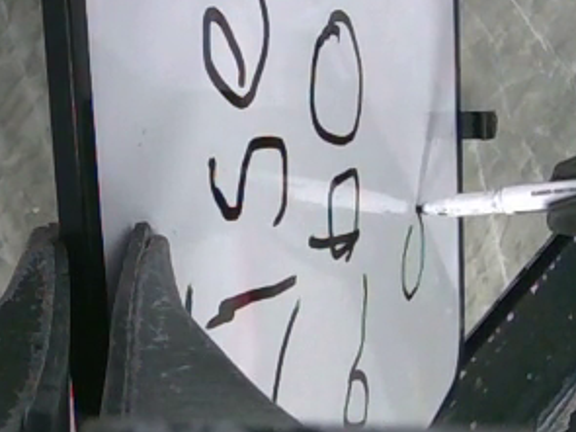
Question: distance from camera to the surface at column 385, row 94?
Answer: About 283 mm from the camera.

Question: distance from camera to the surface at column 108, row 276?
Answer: About 114 mm from the camera.

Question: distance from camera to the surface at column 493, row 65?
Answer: About 439 mm from the camera.

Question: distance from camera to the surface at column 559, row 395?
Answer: About 491 mm from the camera.

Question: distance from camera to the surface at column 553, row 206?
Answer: About 304 mm from the camera.

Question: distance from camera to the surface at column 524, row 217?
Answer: About 463 mm from the camera.

